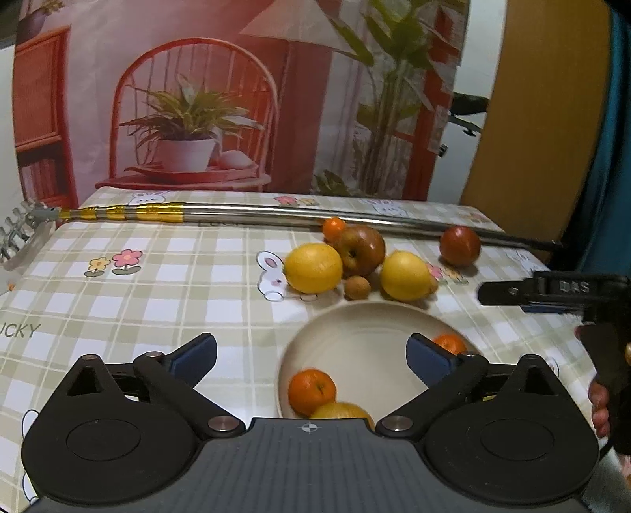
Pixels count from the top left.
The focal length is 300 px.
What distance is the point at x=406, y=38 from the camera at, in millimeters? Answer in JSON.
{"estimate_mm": 574}

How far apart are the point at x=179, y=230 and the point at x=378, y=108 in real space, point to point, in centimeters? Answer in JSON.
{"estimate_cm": 59.4}

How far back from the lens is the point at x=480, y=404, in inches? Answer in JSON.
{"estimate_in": 2.4}

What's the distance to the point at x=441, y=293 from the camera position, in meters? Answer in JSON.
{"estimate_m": 0.361}

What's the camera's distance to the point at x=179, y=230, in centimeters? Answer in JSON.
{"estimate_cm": 39.3}

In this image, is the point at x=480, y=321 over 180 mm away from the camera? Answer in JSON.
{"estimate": true}

